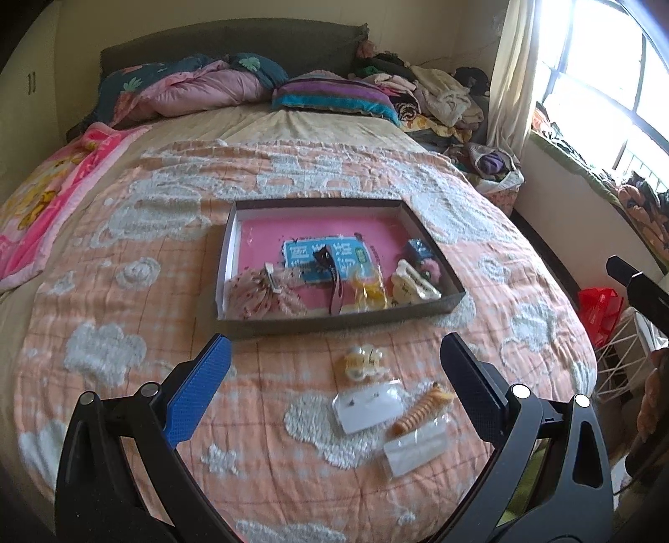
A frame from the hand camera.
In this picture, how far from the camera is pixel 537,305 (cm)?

It's 36.4 centimetres away.

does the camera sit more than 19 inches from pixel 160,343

No.

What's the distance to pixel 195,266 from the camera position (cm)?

That's 32.2 centimetres.

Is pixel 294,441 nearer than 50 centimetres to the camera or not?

Yes.

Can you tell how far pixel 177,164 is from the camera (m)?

It's 0.520 metres away.

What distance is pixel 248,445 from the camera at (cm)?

It's about 18.7 centimetres away.

